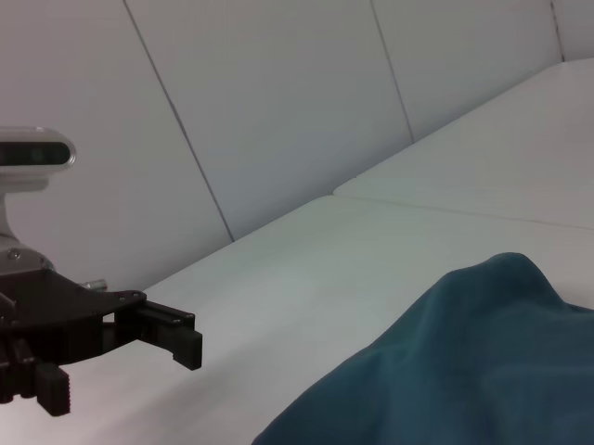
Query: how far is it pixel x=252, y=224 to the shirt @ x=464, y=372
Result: 58.5 cm
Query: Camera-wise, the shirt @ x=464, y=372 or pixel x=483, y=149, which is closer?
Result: The shirt @ x=464, y=372
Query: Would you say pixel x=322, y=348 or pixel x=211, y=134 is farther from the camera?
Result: Pixel x=211, y=134
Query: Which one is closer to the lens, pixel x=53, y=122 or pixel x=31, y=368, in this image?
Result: Pixel x=31, y=368
